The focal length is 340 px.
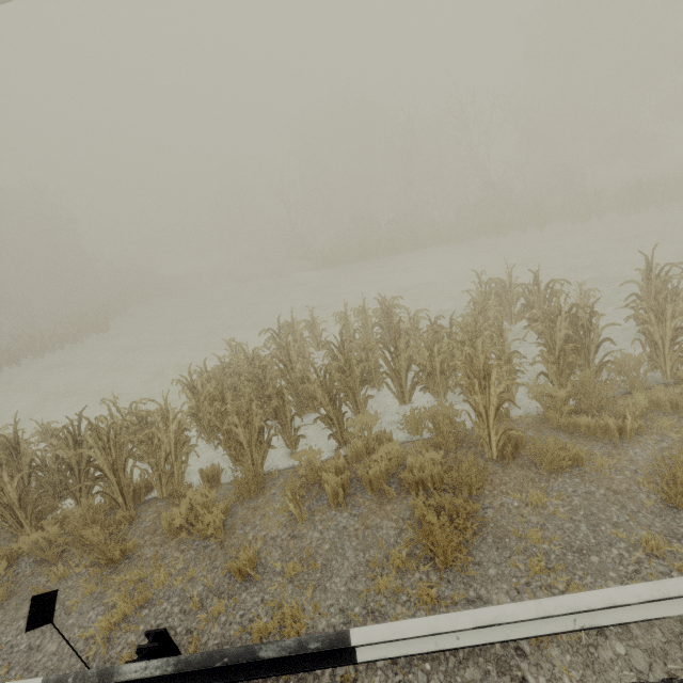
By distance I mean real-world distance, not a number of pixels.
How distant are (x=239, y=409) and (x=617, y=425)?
5.76 meters

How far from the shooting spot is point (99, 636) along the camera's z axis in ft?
12.7

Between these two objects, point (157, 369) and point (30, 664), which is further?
point (157, 369)

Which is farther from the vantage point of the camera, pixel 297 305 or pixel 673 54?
pixel 673 54

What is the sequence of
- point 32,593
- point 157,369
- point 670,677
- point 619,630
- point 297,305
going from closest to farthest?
point 670,677, point 619,630, point 32,593, point 157,369, point 297,305

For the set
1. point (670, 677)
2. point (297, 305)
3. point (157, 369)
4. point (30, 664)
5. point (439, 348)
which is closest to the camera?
point (670, 677)

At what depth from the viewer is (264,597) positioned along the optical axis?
3869 mm

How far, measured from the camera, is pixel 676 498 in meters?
3.67

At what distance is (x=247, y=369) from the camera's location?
28.2ft

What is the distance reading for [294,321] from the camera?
35.6ft

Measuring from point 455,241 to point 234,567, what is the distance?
25.8m

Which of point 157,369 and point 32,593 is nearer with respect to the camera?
point 32,593

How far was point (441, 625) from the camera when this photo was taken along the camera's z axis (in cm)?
242

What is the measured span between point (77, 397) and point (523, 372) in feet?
54.2

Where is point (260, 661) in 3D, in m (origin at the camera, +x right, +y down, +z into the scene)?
(-0.59, 2.35, 2.51)

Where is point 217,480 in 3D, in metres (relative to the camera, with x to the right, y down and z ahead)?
(-2.30, 2.57, 6.31)

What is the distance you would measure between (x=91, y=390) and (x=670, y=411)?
18.5 meters

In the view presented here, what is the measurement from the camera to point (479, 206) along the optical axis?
30078 millimetres

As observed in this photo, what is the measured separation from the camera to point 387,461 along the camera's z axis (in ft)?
16.6
